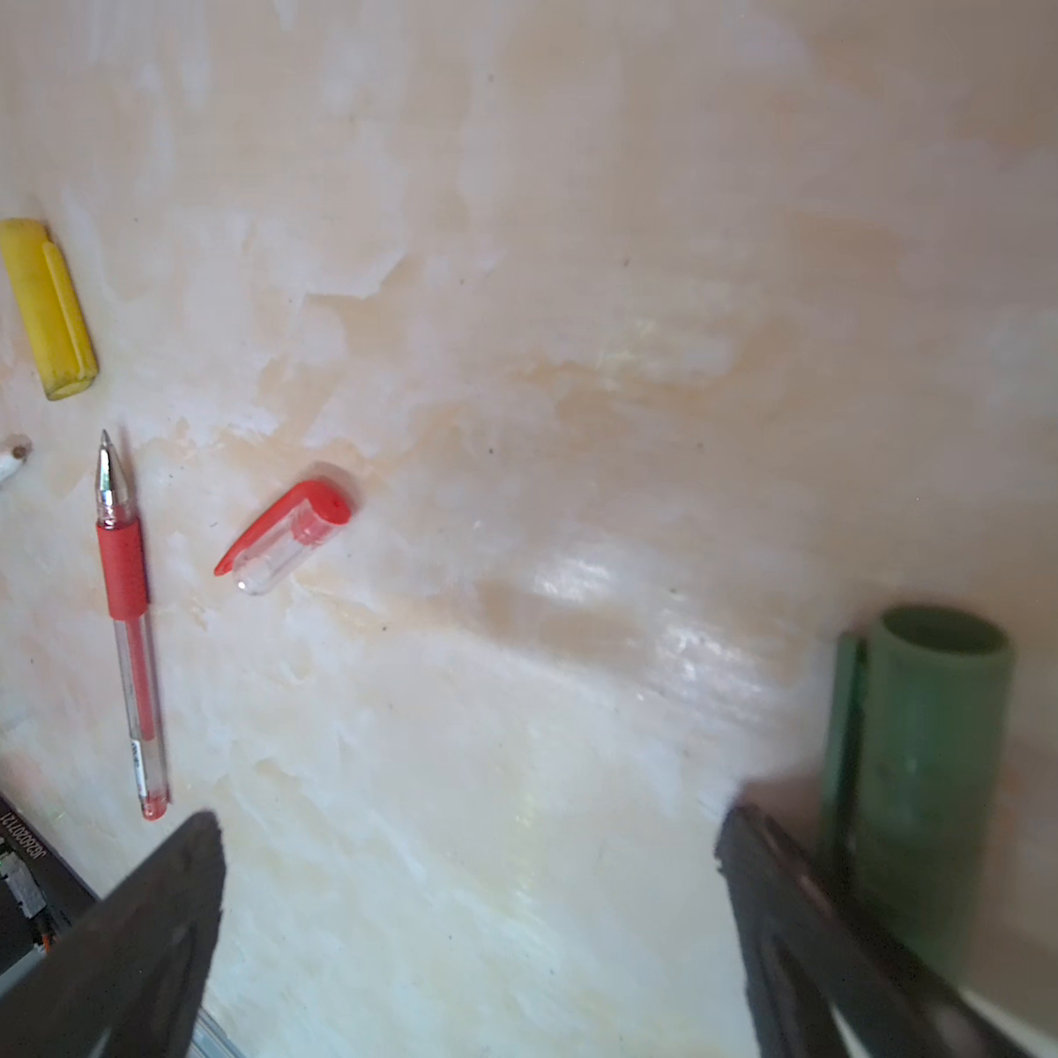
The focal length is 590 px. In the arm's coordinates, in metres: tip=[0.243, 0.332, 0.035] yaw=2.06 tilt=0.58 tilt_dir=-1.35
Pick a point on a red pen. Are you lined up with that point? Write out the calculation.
Red pen: at (130, 622)
Where the gripper would land: (538, 755)
Offset right in the image ≈ -0.134 m
Offset up in the image ≈ -0.010 m, after correcting for the viewing angle (in raw pixels, the point is above the landing spot)
Image right, in the arm's axes = (cos(yaw), sin(yaw)) = (cos(2.06), sin(2.06)) = (-0.470, 0.883)
Image up, in the arm's axes = (-sin(yaw), cos(yaw)) = (-0.883, -0.470)
Move = offset right · image right + offset up · image up = -0.134 · (-0.470, 0.883) + (-0.010) · (-0.883, -0.470) = (0.072, -0.114) m
New position = tip + move = (0.243, 0.332) + (0.072, -0.114) = (0.315, 0.218) m
Length of the move = √(0.072² + (-0.114)²) = 0.135 m
Lined up (within 0.02 m)? 0.135 ≥ 0.02, so no
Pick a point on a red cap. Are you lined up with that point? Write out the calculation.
Red cap: at (293, 535)
Where the gripper would land: (538, 755)
Offset right in the image ≈ -0.057 m
Offset up in the image ≈ 0.033 m
Image right, in the arm's axes = (cos(yaw), sin(yaw)) = (cos(2.06), sin(2.06)) = (-0.470, 0.883)
Image up, in the arm's axes = (-sin(yaw), cos(yaw)) = (-0.883, -0.470)
Move = offset right · image right + offset up · image up = -0.057 · (-0.470, 0.883) + 0.033 · (-0.883, -0.470) = (-0.002, -0.066) m
New position = tip + move = (0.243, 0.332) + (-0.002, -0.066) = (0.241, 0.266) m
Length of the move = √((-0.002)² + (-0.066)²) = 0.066 m
Lined up (within 0.02 m)? 0.066 ≥ 0.02, so no
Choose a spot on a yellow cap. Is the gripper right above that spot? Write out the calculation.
Yellow cap: at (48, 308)
Where the gripper would land: (538, 755)
Offset right in the image ≈ -0.140 m
Offset up in the image ≈ 0.076 m
Image right, in the arm's axes = (cos(yaw), sin(yaw)) = (cos(2.06), sin(2.06)) = (-0.470, 0.883)
Image up, in the arm's axes = (-sin(yaw), cos(yaw)) = (-0.883, -0.470)
Move = offset right · image right + offset up · image up = -0.140 · (-0.470, 0.883) + 0.076 · (-0.883, -0.470) = (-0.001, -0.159) m
New position = tip + move = (0.243, 0.332) + (-0.001, -0.159) = (0.242, 0.173) m
Length of the move = √((-0.001)² + (-0.159)²) = 0.159 m
Lined up (within 0.02 m)? 0.159 ≥ 0.02, so no
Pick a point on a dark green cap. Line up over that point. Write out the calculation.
Dark green cap: at (920, 759)
Where the gripper would land: (538, 755)
Offset right in the image ≈ 0.054 m
Offset up in the image ≈ 0.030 m
Image right, in the arm's axes = (cos(yaw), sin(yaw)) = (cos(2.06), sin(2.06)) = (-0.470, 0.883)
Image up, in the arm's axes = (-sin(yaw), cos(yaw)) = (-0.883, -0.470)
Move = offset right · image right + offset up · image up = 0.054 · (-0.470, 0.883) + 0.030 · (-0.883, -0.470) = (-0.052, 0.034) m
New position = tip + move = (0.243, 0.332) + (-0.052, 0.034) = (0.191, 0.366) m
Length of the move = √((-0.052)² + 0.034²) = 0.062 m
Lined up before moving (within 0.02 m)? 0.062 ≥ 0.02, so no
